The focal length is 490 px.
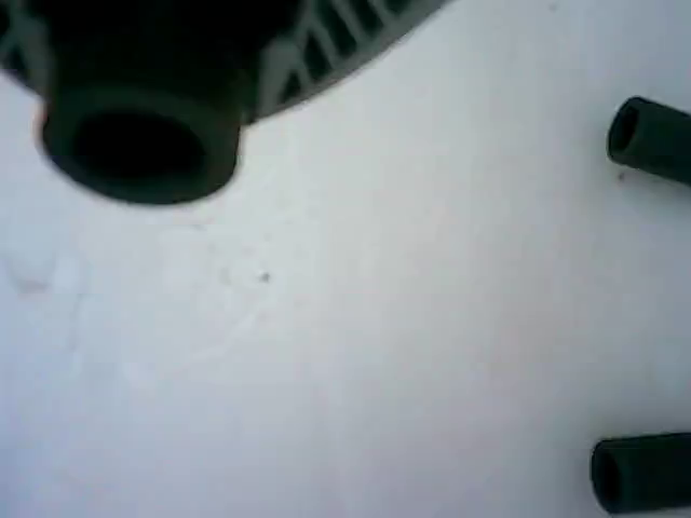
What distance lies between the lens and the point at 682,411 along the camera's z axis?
10.30 inches

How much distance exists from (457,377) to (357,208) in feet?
0.356

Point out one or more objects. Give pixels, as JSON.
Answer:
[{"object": "black sleeve", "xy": [141, 146]}]

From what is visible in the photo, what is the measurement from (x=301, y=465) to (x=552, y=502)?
141mm

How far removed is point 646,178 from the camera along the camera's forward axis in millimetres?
254

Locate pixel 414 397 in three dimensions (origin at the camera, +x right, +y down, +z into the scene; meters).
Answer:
(0.042, 0.082, 0.276)

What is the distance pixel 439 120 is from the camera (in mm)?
263

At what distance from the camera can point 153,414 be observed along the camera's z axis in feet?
0.961

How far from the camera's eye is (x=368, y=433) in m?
0.280

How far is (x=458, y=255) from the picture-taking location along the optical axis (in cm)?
26.7

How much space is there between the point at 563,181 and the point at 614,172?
0.026 metres

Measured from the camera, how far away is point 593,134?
25.5 cm

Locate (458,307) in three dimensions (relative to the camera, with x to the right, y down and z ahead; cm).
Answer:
(6.5, 3.1, 26.9)

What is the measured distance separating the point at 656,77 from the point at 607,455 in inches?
7.61

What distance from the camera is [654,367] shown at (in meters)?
0.261
